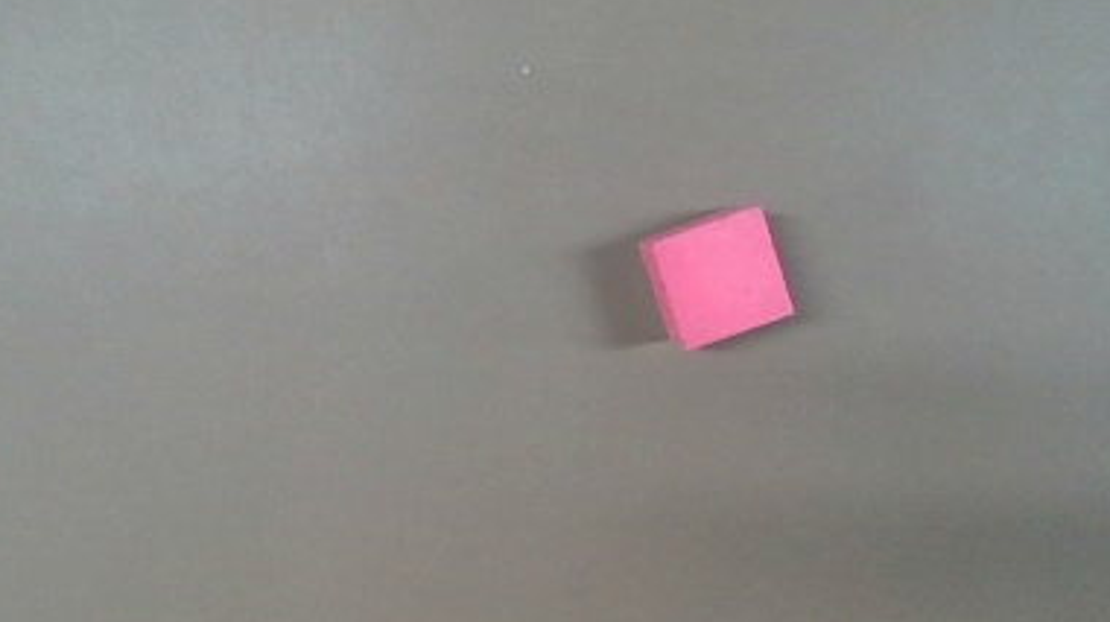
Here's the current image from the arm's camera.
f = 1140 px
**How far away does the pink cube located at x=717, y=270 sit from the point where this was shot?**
Close to 57.8 cm.

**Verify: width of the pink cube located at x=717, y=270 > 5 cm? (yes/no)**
yes

